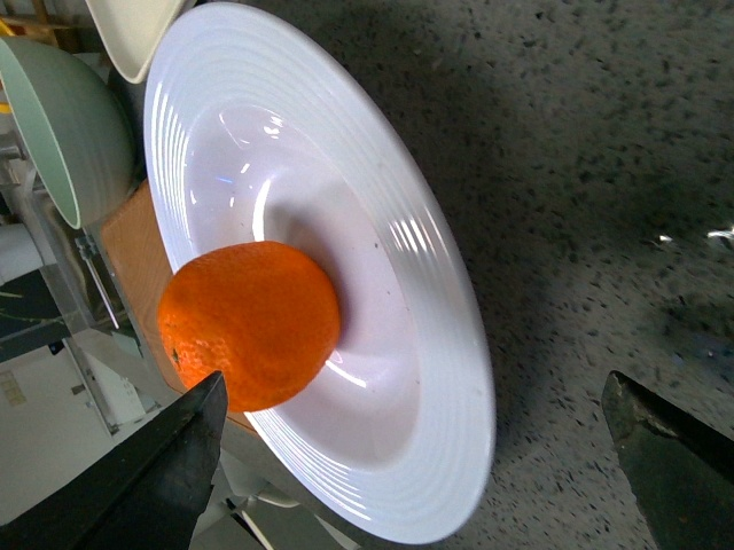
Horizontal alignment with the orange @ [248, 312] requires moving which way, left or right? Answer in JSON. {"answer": "left"}
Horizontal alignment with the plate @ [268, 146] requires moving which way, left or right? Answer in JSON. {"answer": "left"}
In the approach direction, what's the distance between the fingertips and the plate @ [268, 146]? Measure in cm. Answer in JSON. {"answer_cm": 10.5}
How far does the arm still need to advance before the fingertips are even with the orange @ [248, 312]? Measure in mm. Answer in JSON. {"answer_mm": 64}
